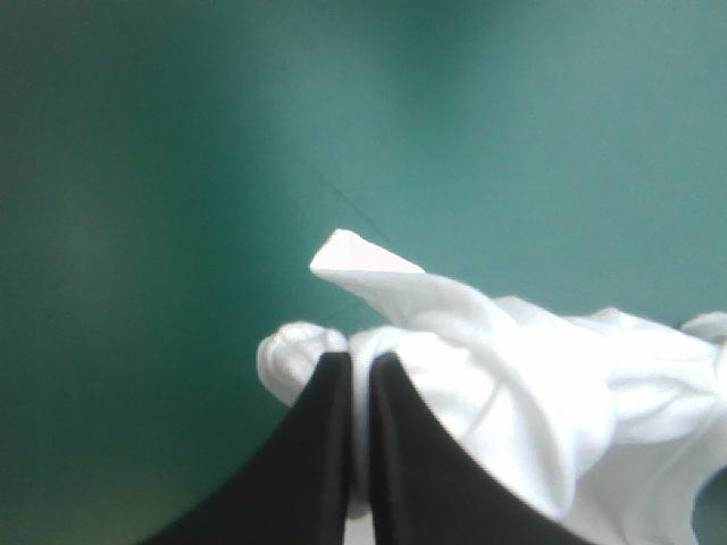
What is the depth value of the spot at (336, 363)?
A: 4.8 centimeters
B: 7.2 centimeters
C: 10.8 centimeters
Answer: C
I need to know: is the spot at (301, 123) over 77 centimeters from the camera?
A: No
B: Yes
Answer: A
camera to the spot at (235, 374) distance pls
A: 16.5 centimeters
B: 34.0 centimeters
Answer: B
Check whether the distance from the camera to the spot at (456, 89) exceeds 60 centimeters.
A: No
B: Yes
Answer: A
